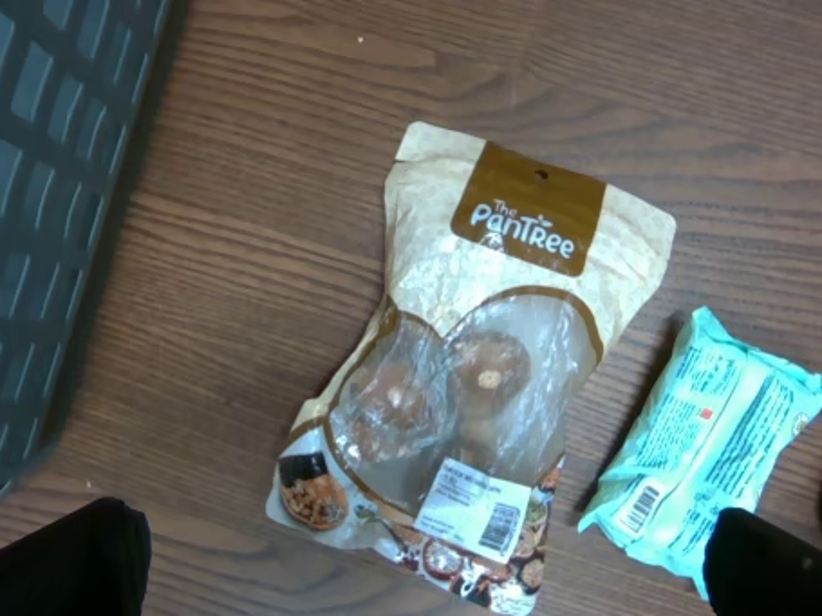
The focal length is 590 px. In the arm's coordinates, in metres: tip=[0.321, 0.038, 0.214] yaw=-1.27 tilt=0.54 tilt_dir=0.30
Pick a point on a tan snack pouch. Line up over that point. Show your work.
Tan snack pouch: at (416, 472)
Spot straight below the gripper: (419, 428)
Gap right in the image ≈ -0.001 m
Gap up in the image ≈ -0.021 m
Image right, in the arm's axes = (cos(yaw), sin(yaw)) = (cos(-1.27), sin(-1.27)) = (0.296, -0.955)
Image up, in the arm's axes = (-sin(yaw), cos(yaw)) = (0.955, 0.296)
Move = gap right × image right + gap up × image up = -0.001 × (0.296, -0.955) + (-0.021) × (0.955, 0.296) = (-0.020, -0.005) m
Target = tip + move = (0.321, 0.038) + (-0.020, -0.005) = (0.301, 0.033) m
Length of the move = √((-0.020)² + (-0.005)²) = 0.021 m
Lined up to begin with (within 0.02 m)? 0.021 ≥ 0.02, so no
